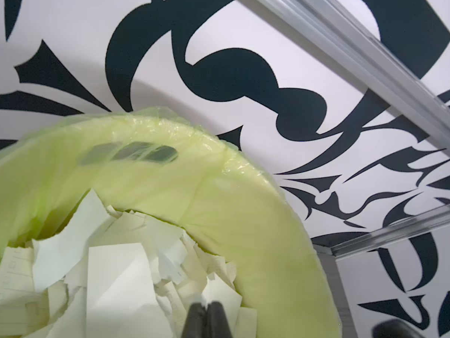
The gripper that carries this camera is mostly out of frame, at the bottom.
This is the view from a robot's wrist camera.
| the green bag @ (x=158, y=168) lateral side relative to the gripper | Left. |
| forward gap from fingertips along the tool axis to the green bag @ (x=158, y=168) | 15 cm. |
